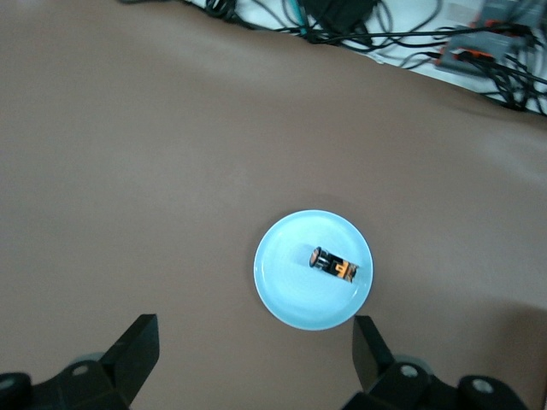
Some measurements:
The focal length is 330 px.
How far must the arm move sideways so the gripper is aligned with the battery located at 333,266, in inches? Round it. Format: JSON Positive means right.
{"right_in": 4}

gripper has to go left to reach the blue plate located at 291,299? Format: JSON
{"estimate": false}

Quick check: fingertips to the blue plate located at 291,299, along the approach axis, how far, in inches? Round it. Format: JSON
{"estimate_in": 14}

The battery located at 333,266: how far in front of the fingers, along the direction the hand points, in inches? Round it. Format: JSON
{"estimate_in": 13}

